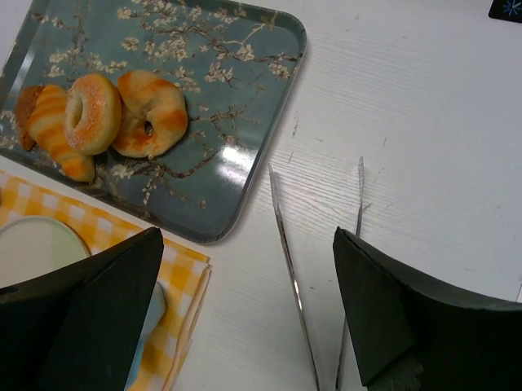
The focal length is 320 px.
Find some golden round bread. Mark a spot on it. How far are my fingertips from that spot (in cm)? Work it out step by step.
Where the fingertips would meet: at (247, 235), depth ≈ 14.9 cm
Golden round bread: at (93, 110), depth ≈ 36.2 cm
Ahead = object depth − fingertip depth = 36.2 − 14.9 = 21.3 cm
Right of the fingertips ≈ -18.6 cm
Down from the fingertips ≈ -12.0 cm
Total distance = √(ahead² + right² + down²) = √(21.3² + (-18.6)² + (-12.0)²) = 30.7 cm
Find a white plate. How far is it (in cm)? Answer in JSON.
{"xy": [38, 244], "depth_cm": 44.0}
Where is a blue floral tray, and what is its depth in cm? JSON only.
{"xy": [232, 54], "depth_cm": 42.0}
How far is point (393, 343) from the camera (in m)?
0.084
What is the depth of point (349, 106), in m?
0.381
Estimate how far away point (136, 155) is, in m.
0.411
